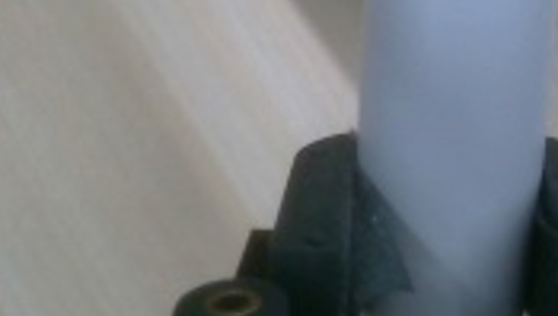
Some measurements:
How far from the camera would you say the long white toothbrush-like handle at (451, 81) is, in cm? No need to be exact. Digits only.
8
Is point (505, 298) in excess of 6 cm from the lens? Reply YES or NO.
YES
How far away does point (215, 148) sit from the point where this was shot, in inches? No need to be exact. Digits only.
10
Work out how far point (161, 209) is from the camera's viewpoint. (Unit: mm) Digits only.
243
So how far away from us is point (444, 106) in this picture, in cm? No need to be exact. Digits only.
8
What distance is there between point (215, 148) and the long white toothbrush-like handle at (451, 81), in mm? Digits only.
173
